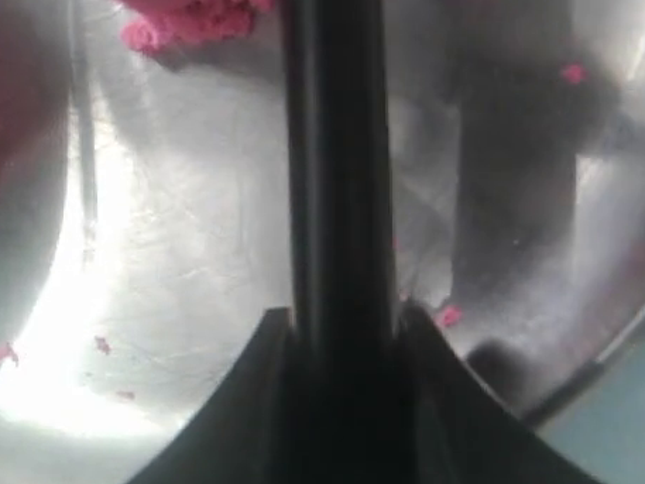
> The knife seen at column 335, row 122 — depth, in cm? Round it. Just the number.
10
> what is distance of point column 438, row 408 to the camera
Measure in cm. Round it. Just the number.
9
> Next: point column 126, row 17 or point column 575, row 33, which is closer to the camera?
point column 575, row 33
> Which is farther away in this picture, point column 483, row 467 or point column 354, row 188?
point column 354, row 188
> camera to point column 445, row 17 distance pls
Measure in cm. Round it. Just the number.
13
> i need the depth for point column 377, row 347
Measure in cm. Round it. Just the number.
11
